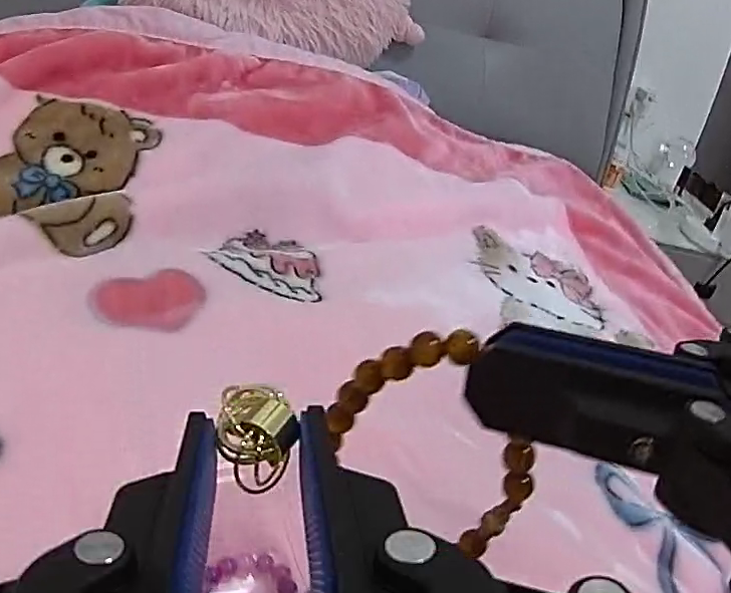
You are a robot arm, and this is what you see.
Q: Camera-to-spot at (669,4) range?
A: 1.179m
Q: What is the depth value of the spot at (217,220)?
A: 0.520m
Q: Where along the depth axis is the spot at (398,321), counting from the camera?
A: 0.476m
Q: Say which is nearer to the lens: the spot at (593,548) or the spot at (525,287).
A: the spot at (593,548)
